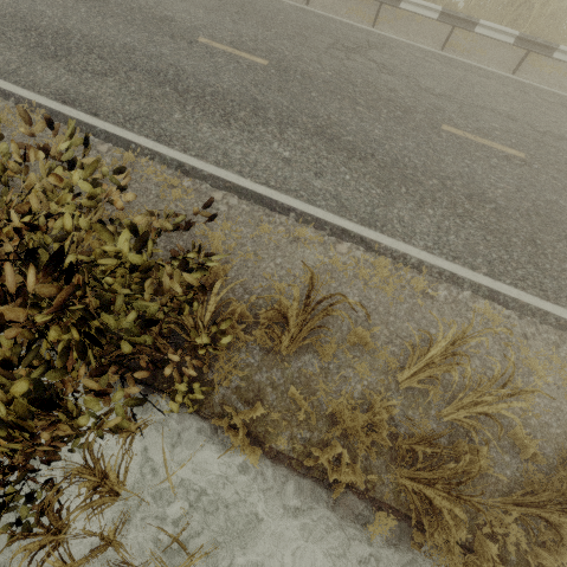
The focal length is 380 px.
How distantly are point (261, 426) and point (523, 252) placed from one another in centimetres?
541

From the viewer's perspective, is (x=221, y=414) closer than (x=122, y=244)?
No

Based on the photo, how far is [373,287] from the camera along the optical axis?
243 inches

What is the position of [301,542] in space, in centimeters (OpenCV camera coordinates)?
(19, 308, 450)

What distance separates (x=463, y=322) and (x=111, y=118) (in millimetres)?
7121

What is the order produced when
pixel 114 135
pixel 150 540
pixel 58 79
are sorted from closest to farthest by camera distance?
1. pixel 150 540
2. pixel 114 135
3. pixel 58 79

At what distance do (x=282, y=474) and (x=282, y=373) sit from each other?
1233mm

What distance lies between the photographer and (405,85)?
9.19 metres

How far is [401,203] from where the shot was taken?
7.06m

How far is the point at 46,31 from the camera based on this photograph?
7.93 metres

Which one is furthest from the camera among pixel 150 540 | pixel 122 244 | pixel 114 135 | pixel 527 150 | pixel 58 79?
pixel 527 150

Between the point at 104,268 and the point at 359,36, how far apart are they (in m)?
10.5

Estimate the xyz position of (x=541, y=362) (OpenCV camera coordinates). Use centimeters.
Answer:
(381, 119, 604)

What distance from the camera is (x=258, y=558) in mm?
4321

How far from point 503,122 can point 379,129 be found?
123 inches

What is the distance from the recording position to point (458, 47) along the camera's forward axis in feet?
36.6

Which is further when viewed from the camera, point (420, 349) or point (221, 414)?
point (420, 349)

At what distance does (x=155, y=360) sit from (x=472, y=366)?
14.8 ft

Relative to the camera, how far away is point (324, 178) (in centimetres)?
706

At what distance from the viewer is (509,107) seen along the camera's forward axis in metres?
9.50

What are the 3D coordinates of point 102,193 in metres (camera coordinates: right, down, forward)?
(-1.93, -0.95, 3.86)

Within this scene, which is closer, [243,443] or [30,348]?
[30,348]

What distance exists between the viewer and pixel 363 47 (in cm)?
995
